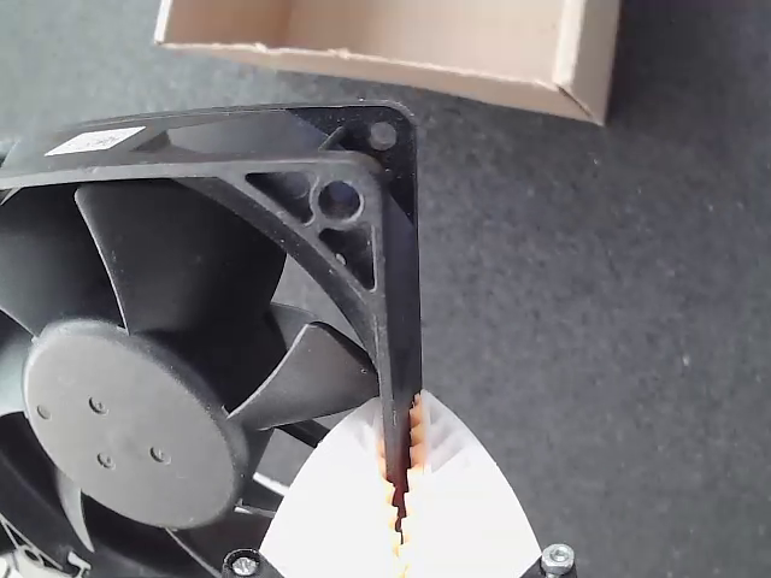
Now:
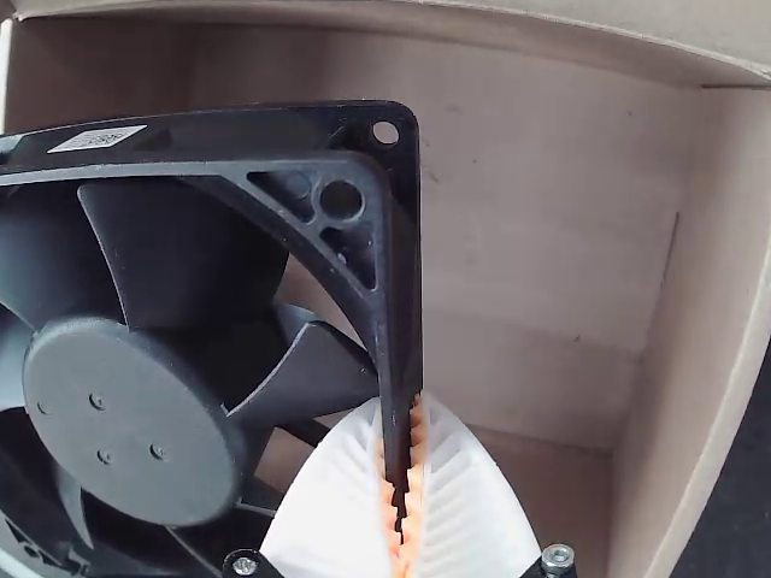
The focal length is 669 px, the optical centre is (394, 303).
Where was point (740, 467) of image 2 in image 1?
[700, 145]
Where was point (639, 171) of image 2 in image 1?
out of view
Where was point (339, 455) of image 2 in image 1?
moved
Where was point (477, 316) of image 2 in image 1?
[486, 20]
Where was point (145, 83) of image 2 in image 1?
out of view
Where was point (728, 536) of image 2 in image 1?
[706, 219]
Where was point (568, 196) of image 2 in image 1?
out of view
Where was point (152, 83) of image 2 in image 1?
out of view
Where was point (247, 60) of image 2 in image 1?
out of view
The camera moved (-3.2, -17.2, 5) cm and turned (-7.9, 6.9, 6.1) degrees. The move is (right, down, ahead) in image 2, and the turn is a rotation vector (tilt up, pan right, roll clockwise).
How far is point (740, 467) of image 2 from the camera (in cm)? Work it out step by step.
Match in image 1: (700, 145)
Lens distortion: too large to triangulate
Depth by eye ≈ 19.8 cm
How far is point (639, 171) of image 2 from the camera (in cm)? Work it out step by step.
Match in image 1: out of view, so can't triangulate
Depth by eye ≈ 17.8 cm
